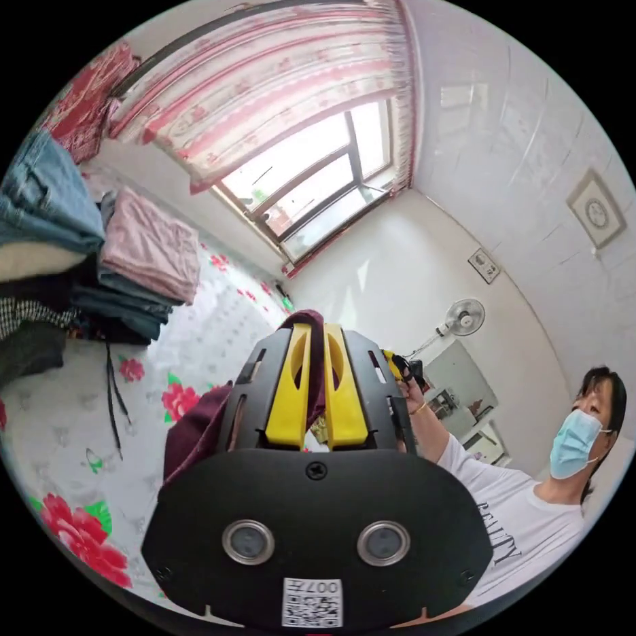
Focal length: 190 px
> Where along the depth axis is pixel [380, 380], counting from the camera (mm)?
81 mm
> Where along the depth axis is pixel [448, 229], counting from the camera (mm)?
2190 mm
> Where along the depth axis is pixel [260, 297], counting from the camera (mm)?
1784 mm
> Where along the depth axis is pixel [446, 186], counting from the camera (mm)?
1880 mm
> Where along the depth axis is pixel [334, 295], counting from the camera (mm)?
2521 mm
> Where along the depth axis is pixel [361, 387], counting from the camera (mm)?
77 mm
